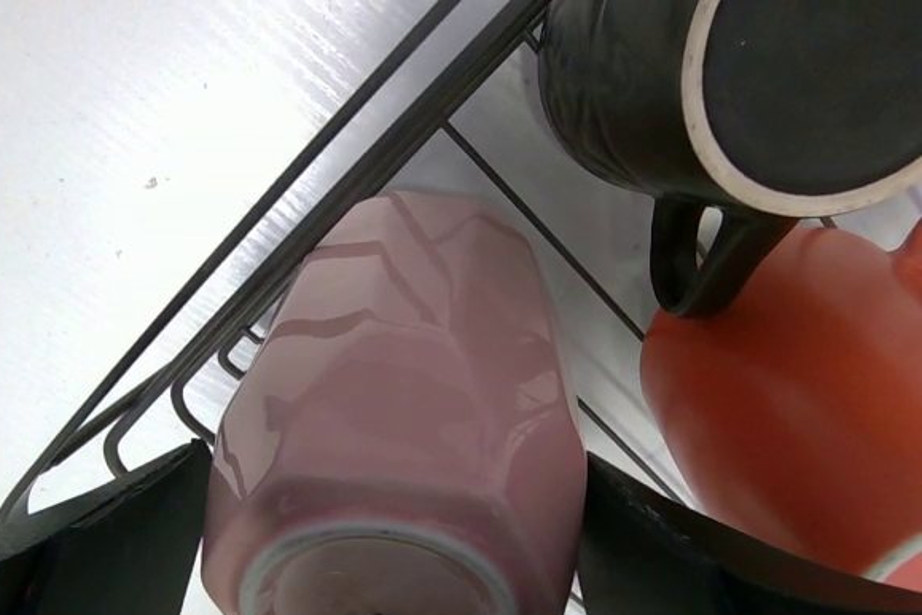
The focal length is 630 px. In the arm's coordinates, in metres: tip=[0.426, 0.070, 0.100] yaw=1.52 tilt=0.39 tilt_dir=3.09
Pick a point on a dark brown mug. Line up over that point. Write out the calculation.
Dark brown mug: at (771, 112)
Where the gripper would land: (385, 460)
Error right in the picture ~ 0.062 m
Error up in the picture ~ 0.079 m
Picture right, in the arm's axes = (cos(yaw), sin(yaw)) = (cos(1.52), sin(1.52)) = (0.051, 0.999)
Picture up, in the arm's axes = (-sin(yaw), cos(yaw)) = (-0.999, 0.051)
Move = error right * picture right + error up * picture up = 0.062 * (0.051, 0.999) + 0.079 * (-0.999, 0.051) = (-0.076, 0.066) m
Target = tip + move = (0.426, 0.070) + (-0.076, 0.066) = (0.350, 0.136) m
Length of the move = sqrt((-0.076)**2 + 0.066**2) = 0.101 m
Already lined up (within 0.02 m)? 0.101 >= 0.02, so no
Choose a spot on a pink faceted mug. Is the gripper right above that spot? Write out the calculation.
Pink faceted mug: at (400, 473)
Where the gripper would land: (385, 460)
Error right in the picture ~ 0.005 m
Error up in the picture ~ 0.026 m (as if seen from straight overhead; perspective puts the point's pixel below the landing spot)
Picture right, in the arm's axes = (cos(yaw), sin(yaw)) = (cos(1.52), sin(1.52)) = (0.051, 0.999)
Picture up, in the arm's axes = (-sin(yaw), cos(yaw)) = (-0.999, 0.051)
Move = error right * picture right + error up * picture up = 0.005 * (0.051, 0.999) + 0.026 * (-0.999, 0.051) = (-0.026, 0.006) m
Target = tip + move = (0.426, 0.070) + (-0.026, 0.006) = (0.400, 0.076) m
Length of the move = sqrt((-0.026)**2 + 0.006**2) = 0.027 m
Lined up (within 0.02 m)? 0.027 >= 0.02, so no
